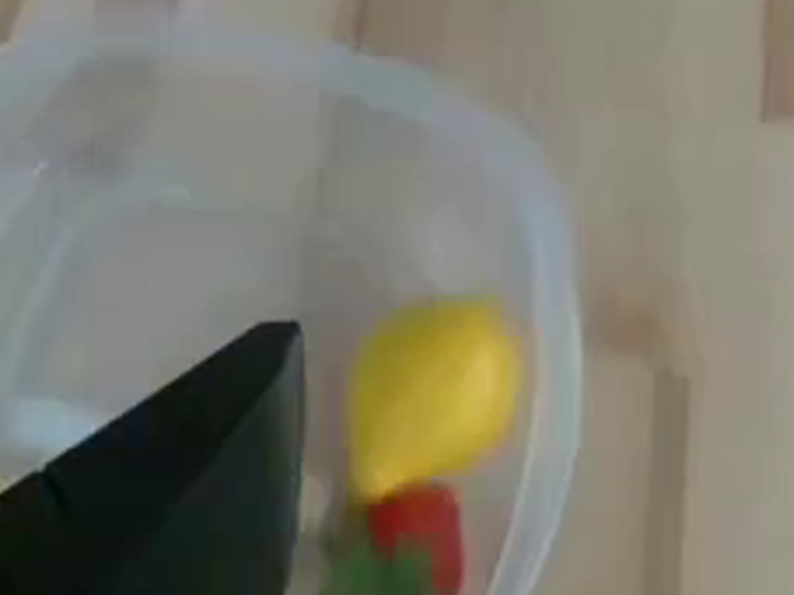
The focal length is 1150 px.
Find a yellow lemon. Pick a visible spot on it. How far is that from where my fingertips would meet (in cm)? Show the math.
Where the fingertips would meet: at (588, 375), depth ≈ 10.9 cm
Yellow lemon: at (435, 362), depth ≈ 28.9 cm
Forward = object depth - fingertip depth = 28.9 - 10.9 = 18.0 cm
Right of the fingertips ≈ -2.1 cm
Down from the fingertips ≈ 2.7 cm
Total distance = √(forward² + right² + down²) = √(18.0² + (-2.1)² + 2.7²) = 18.3 cm
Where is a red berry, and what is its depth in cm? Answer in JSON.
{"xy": [421, 516], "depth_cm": 29.1}
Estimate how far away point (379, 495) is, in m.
0.288
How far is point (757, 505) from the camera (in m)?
0.344
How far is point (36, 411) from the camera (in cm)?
29.6
